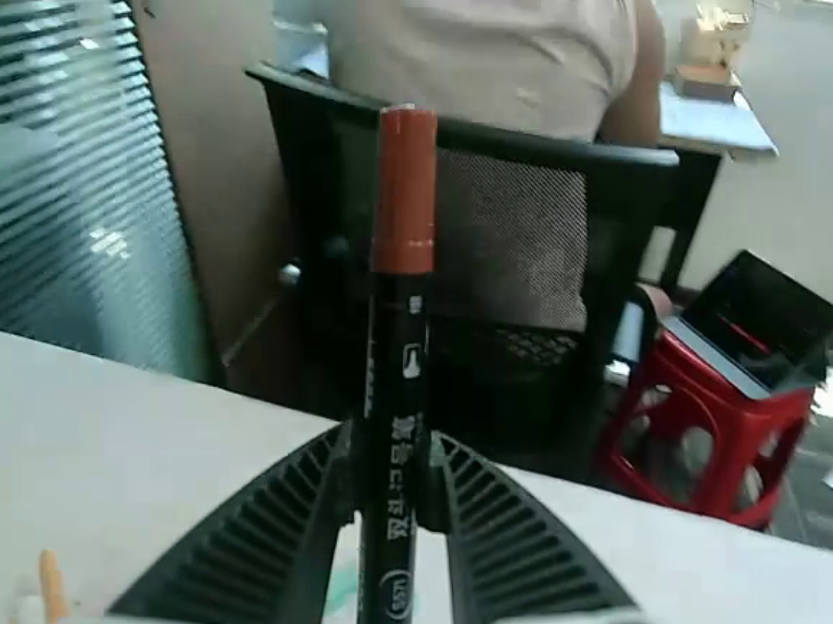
Tell me how far into the scene the brown cap seen at (x=404, y=225) sits, measured from the camera.
a: 20.0 cm
b: 8.2 cm
c: 5.3 cm
d: 12.8 cm
d: 12.8 cm
Set the gripper width for the brown cap seen at (x=404, y=225): how wide is it? I need it in centimeters.
1.1 cm
Need to know how long the brown cap seen at (x=404, y=225) is before moving on.
a: 1.2 cm
b: 3.1 cm
c: 1.9 cm
d: 0.7 cm
b: 3.1 cm
Need depth of the red stool seen at (x=740, y=423) from the camera.
a: 172.2 cm
b: 110.5 cm
c: 268.5 cm
d: 418.7 cm
b: 110.5 cm
